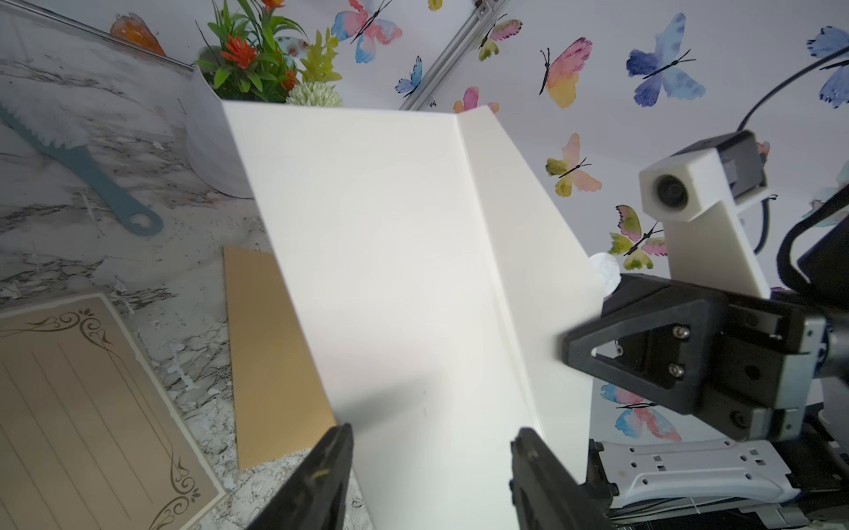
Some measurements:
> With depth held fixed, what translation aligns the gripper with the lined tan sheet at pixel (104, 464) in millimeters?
Left by 223 millimeters and down by 115 millimeters
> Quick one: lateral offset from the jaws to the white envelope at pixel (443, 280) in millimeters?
Right by 7 millimeters
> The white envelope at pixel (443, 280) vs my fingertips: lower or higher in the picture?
Higher
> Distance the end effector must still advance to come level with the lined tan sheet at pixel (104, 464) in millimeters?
About 63 millimeters
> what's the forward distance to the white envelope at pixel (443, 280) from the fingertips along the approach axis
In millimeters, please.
About 52 millimeters
